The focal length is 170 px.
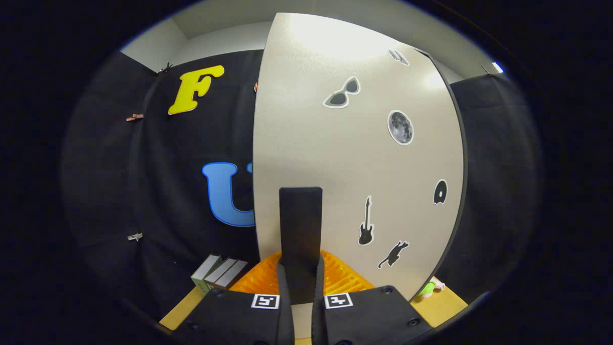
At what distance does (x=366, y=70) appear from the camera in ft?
0.538

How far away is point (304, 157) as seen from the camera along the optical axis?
0.153 m

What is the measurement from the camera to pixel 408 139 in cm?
17.0

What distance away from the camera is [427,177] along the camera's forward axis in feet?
0.558

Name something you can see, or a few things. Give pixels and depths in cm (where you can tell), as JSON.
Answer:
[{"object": "dark handle", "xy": [300, 235], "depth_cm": 11.6}, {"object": "boxes", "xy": [218, 272]}, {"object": "cabinet door", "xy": [350, 159], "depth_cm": 16.0}]

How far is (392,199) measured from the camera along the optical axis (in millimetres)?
165

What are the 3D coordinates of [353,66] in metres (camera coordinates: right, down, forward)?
(0.059, -0.153, 0.161)

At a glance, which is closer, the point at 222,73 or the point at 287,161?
the point at 287,161

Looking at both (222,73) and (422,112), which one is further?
(222,73)

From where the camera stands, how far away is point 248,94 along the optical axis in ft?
2.158

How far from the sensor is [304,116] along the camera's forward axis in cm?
15.3

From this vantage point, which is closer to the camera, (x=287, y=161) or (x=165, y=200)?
(x=287, y=161)

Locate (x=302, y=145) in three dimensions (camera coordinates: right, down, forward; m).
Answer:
(-0.004, -0.029, 0.152)

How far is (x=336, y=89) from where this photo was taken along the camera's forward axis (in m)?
0.158

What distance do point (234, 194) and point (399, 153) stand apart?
61.8 cm

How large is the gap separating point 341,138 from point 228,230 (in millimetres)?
643

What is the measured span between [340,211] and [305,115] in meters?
0.113

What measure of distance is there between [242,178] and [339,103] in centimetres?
56.9
